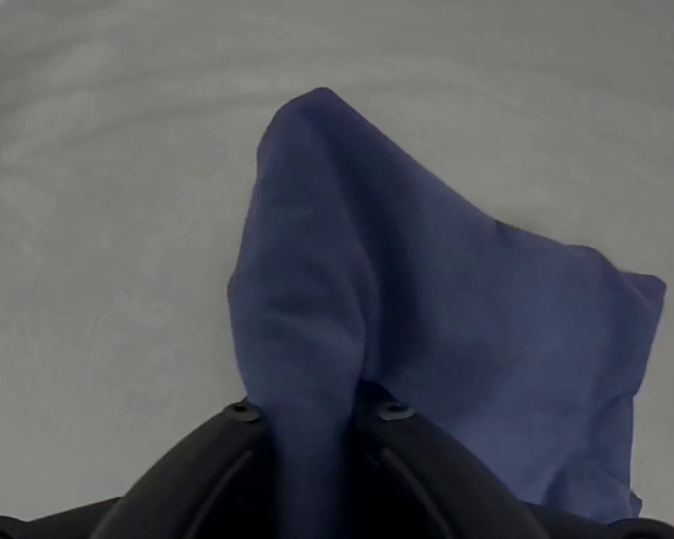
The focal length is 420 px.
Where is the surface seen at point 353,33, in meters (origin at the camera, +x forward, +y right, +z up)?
(0.275, 0.014, 0.173)

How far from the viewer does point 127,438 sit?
186mm

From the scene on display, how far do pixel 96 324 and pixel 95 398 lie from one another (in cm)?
4.0

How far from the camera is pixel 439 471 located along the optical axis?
7.4 cm

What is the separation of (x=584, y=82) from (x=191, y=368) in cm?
35.3

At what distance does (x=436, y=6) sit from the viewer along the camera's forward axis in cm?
29.5

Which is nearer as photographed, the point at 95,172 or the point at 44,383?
the point at 44,383

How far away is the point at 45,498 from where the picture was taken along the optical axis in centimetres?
16.8

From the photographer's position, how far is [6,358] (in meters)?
0.19

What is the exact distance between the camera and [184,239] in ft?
0.72

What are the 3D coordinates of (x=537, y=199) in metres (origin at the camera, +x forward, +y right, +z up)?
(0.245, 0.128, 0.041)

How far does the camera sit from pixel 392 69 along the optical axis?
0.27 metres

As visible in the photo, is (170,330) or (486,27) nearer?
(170,330)

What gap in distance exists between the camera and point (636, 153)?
0.27 metres

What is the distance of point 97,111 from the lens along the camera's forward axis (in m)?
0.24

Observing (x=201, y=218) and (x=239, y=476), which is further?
(x=201, y=218)

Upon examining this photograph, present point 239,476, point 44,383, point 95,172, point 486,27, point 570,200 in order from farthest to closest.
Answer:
point 486,27 → point 570,200 → point 95,172 → point 44,383 → point 239,476

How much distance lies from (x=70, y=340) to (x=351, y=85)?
234 millimetres

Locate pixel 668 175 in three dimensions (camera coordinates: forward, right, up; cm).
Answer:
(26.5, 27.0, 6.4)

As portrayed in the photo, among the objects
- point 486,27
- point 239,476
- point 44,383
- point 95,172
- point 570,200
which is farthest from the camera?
point 486,27

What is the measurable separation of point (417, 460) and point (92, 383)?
0.18 meters

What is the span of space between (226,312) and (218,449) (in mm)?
134

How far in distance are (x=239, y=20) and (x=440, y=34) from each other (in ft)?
0.52
